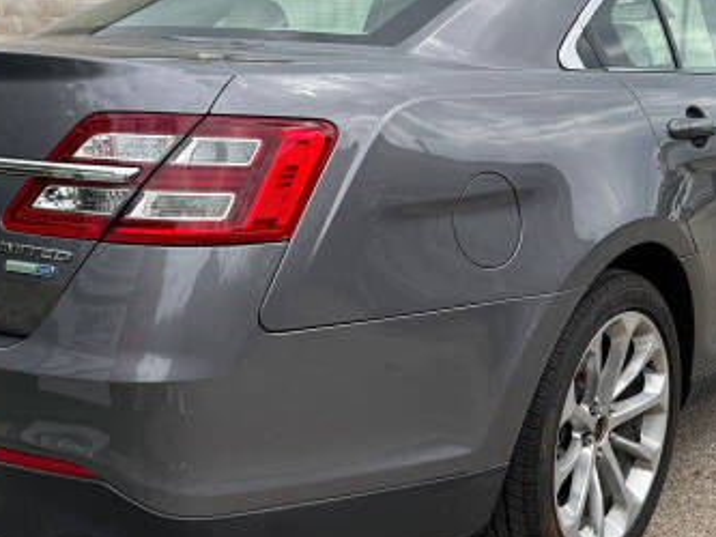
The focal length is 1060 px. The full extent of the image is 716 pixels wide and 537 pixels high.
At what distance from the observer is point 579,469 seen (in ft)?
7.84

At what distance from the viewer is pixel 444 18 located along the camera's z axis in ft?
7.39

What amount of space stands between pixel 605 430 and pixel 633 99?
2.53ft

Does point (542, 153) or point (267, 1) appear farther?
point (267, 1)

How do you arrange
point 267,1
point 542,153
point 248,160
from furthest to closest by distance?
point 267,1
point 542,153
point 248,160

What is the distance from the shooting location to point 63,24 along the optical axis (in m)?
2.95

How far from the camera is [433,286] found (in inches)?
74.6

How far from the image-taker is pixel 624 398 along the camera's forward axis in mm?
2568

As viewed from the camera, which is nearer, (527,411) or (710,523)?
(527,411)

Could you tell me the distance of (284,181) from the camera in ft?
5.66

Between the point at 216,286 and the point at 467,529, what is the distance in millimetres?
768

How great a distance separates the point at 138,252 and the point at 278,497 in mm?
470

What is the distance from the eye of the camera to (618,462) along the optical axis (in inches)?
101

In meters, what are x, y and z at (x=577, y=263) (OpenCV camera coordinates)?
(0.44, -0.01, 2.15)

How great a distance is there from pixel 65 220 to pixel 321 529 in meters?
0.68

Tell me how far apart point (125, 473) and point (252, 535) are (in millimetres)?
239

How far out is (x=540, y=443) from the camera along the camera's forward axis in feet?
7.07

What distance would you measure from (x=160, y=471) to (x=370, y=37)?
102 centimetres

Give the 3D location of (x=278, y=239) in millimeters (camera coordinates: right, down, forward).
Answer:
(-128, -47, 1703)

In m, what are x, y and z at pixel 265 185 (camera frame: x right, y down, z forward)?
(-0.15, -0.13, 1.71)

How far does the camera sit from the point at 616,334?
7.97 feet

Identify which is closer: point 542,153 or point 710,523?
point 542,153

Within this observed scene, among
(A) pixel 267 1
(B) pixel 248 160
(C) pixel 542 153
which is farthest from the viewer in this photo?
(A) pixel 267 1
